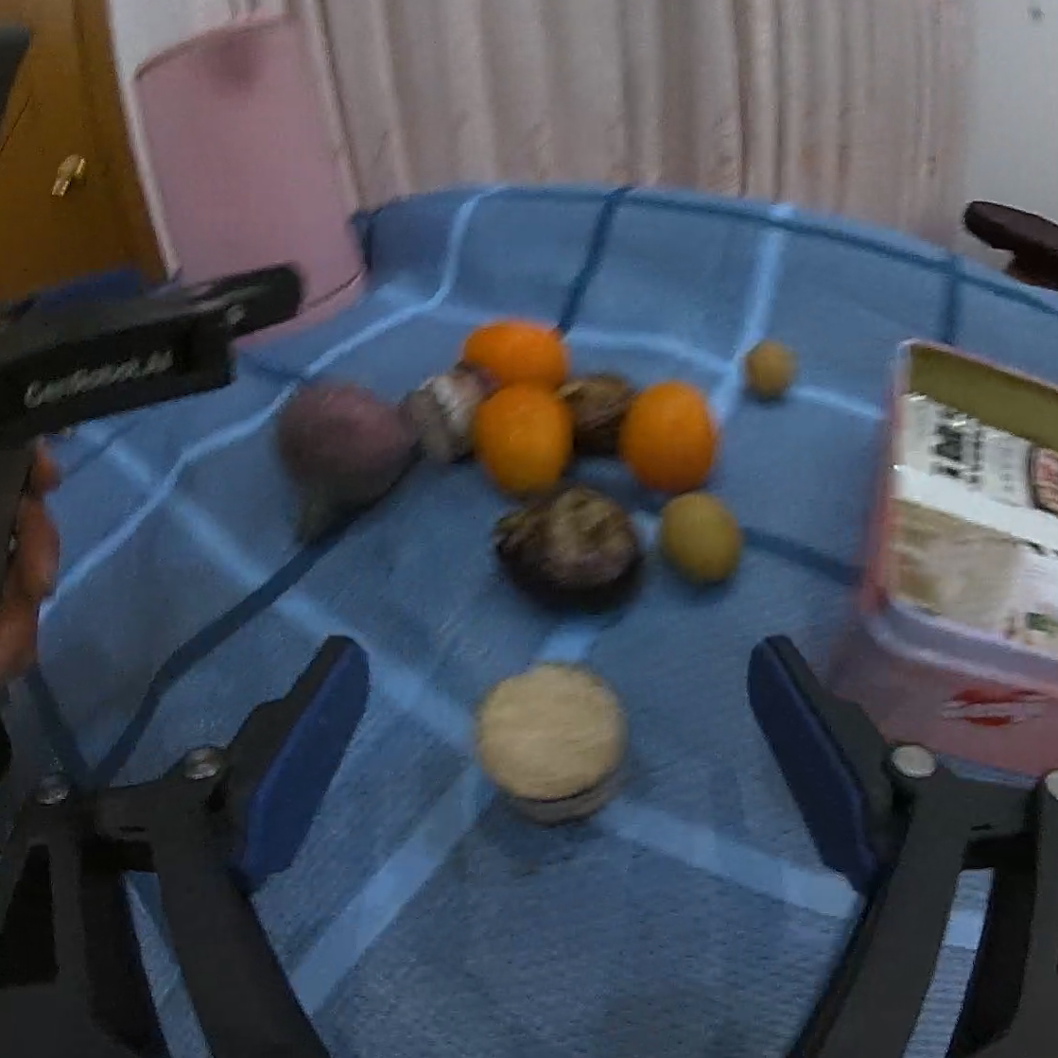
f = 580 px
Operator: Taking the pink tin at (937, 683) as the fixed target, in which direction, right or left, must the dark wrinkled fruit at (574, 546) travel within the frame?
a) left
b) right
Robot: b
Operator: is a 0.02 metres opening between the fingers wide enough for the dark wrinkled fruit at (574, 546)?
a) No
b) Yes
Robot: a
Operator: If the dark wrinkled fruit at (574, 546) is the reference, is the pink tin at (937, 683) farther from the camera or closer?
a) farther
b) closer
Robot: b
